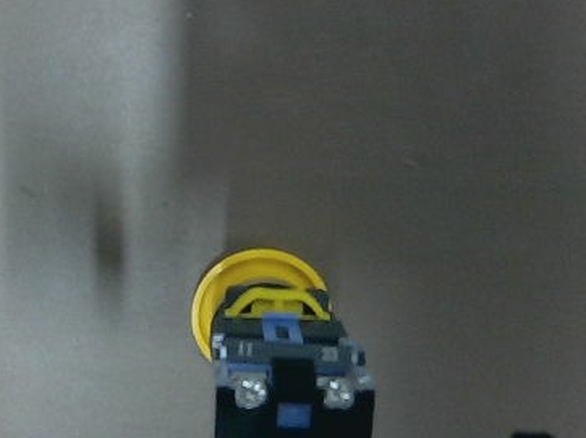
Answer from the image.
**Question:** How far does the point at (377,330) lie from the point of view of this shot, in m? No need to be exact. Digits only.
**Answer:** 0.22

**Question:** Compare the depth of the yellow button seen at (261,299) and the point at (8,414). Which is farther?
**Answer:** point at (8,414)

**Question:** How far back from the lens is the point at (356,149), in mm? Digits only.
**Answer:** 207

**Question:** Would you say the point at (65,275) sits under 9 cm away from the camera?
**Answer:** no

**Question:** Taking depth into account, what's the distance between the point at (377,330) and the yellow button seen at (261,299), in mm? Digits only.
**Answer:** 51

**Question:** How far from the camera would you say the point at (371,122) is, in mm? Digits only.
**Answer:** 206

